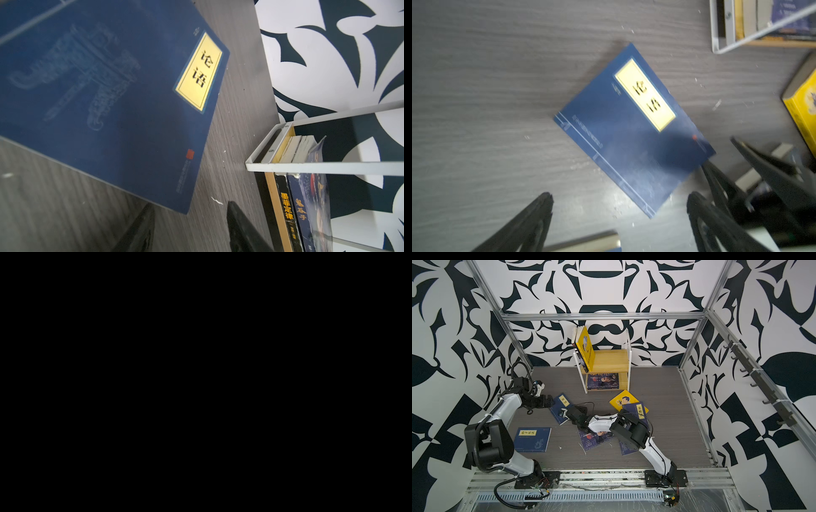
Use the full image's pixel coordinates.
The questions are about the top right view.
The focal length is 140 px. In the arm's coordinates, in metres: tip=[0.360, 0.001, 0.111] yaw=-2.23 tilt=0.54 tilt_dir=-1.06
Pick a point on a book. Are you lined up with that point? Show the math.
Book: at (630, 131)
Going straight down, the gripper lands at: (602, 165)
Offset right in the image ~ 0.037 m
Offset up in the image ~ 0.041 m
Image right, in the arm's axes = (cos(yaw), sin(yaw)) = (cos(-2.23), sin(-2.23)) = (-0.612, -0.790)
Image up, in the arm's axes = (-sin(yaw), cos(yaw)) = (0.790, -0.612)
Move = offset right * image right + offset up * image up = 0.037 * (-0.612, -0.790) + 0.041 * (0.790, -0.612) = (0.010, -0.054) m
Goal = tip + move = (0.360, 0.001) + (0.010, -0.054) = (0.370, -0.053) m
Distance to move = sqrt(0.010**2 + (-0.054)**2) = 0.055 m
Lined up (within 0.02 m)? 0.055 >= 0.02, so no
